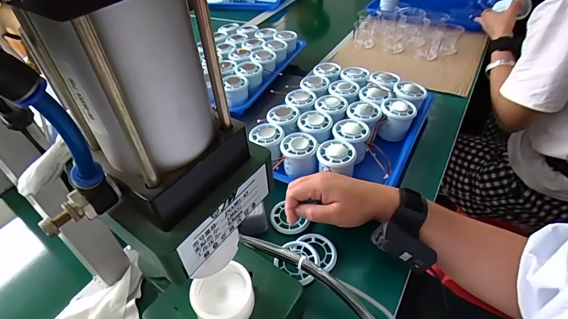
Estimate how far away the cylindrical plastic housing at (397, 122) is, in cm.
57.1
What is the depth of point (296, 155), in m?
0.50
